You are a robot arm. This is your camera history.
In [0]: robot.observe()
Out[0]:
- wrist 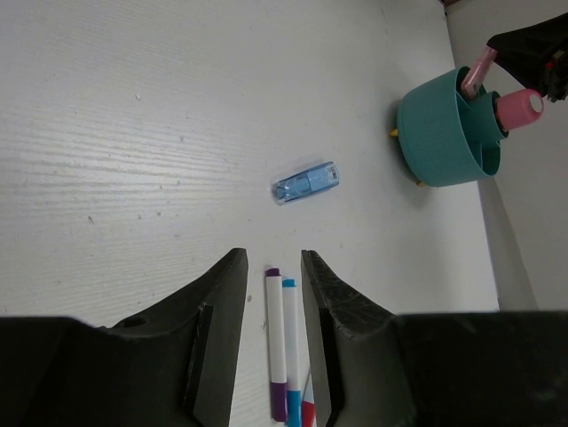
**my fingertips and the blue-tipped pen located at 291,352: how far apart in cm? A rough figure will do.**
18 centimeters.

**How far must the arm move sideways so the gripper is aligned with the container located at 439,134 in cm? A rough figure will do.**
19 centimeters right.

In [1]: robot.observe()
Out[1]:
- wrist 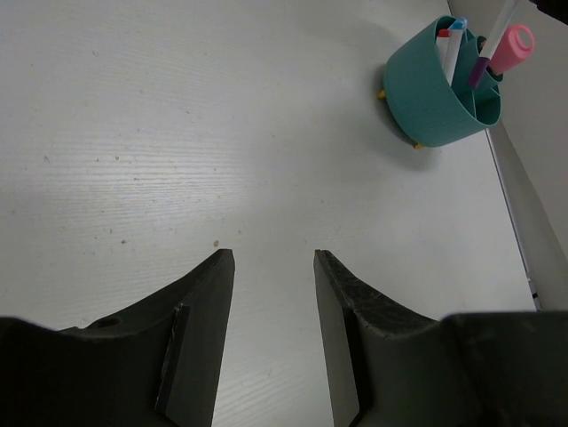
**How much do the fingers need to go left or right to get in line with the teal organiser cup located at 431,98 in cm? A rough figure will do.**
18 centimeters right.

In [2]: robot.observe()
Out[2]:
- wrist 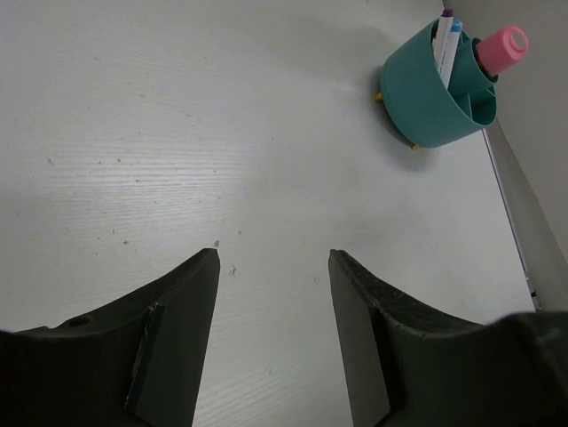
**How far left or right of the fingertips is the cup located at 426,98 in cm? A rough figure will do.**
17 centimeters right.

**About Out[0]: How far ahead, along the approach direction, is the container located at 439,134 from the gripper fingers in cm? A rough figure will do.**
26 centimeters.

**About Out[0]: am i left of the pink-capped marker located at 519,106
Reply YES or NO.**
YES.

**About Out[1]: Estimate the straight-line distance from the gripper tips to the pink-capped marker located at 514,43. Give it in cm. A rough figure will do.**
39 centimeters.

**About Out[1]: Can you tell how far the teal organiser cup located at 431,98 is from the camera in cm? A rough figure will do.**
40 centimeters.

